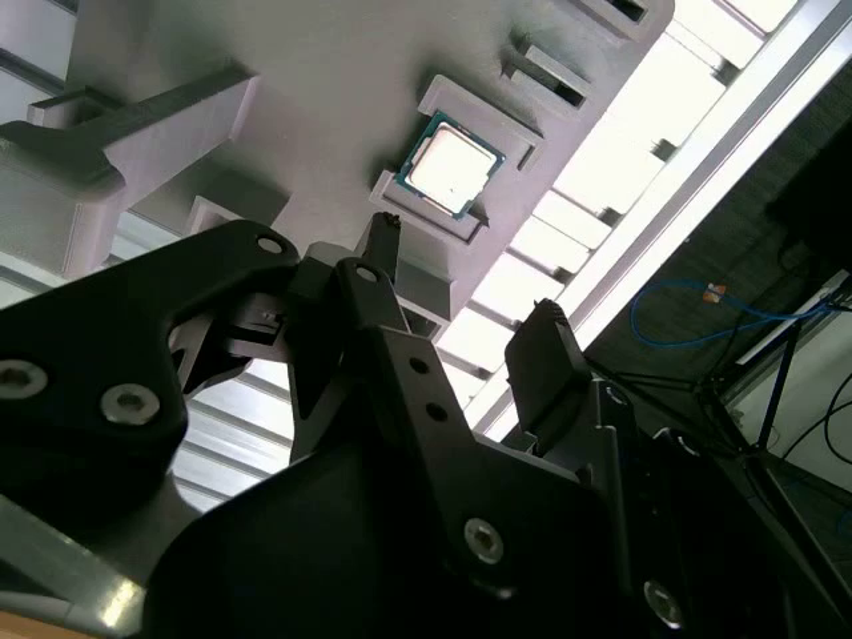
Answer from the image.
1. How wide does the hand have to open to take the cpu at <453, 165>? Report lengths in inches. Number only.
1.4
